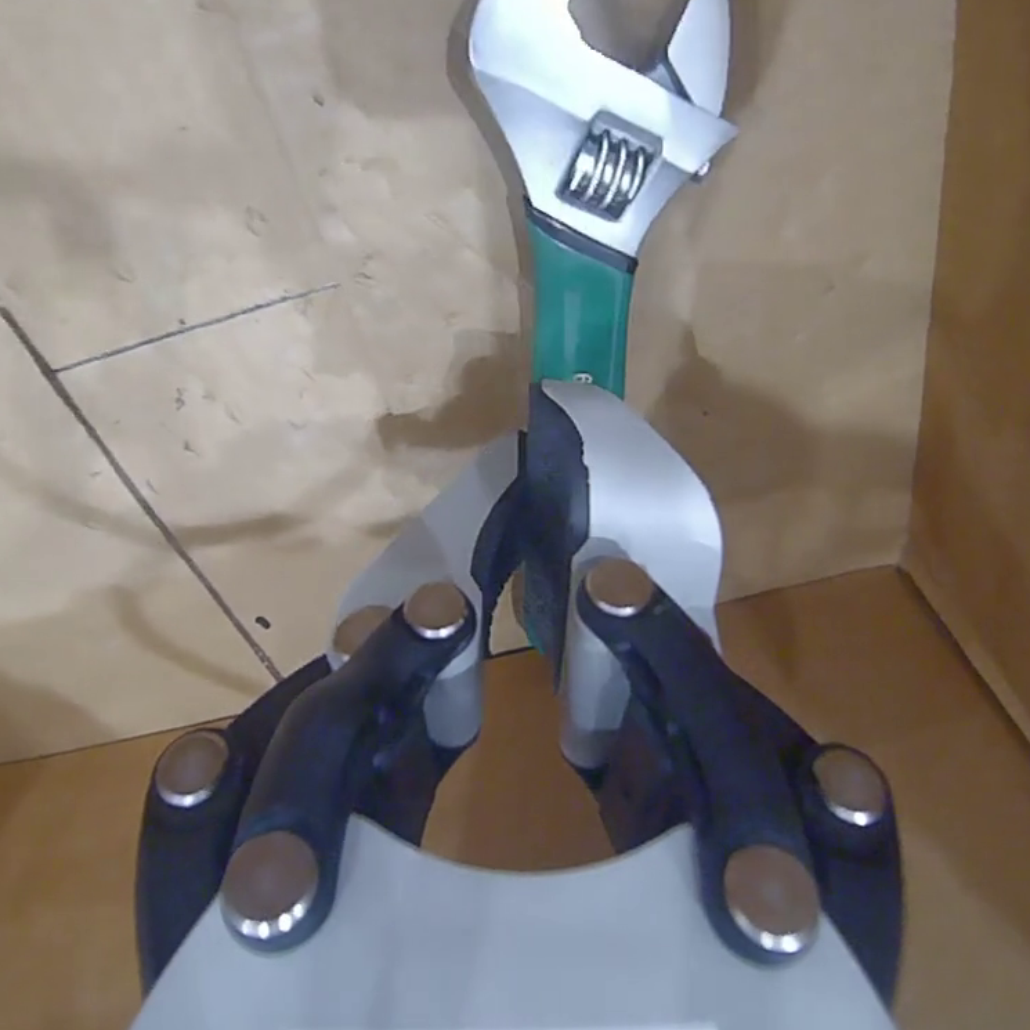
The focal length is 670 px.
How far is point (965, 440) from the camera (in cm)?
13.1
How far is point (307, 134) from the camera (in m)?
0.109
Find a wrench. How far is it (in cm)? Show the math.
Position in the image: (595, 130)
Edge pixels: (508, 145), (733, 134)
Size in the image = sqrt((733 - 508)^2 + (145 - 134)^2) = 225 px
Actual size: about 3.6 cm
Depth = focal length * actual size / size in the image = 670 * 3.6 / 225 = 10.7 cm
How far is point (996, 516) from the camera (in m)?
0.127
